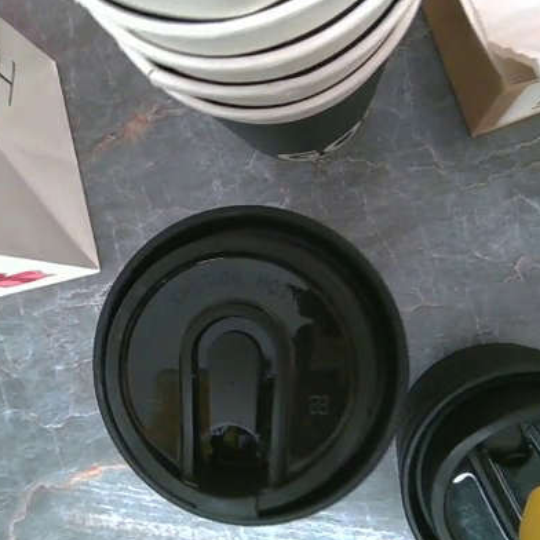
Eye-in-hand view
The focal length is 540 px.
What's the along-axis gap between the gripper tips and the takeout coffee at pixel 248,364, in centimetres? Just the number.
4.7

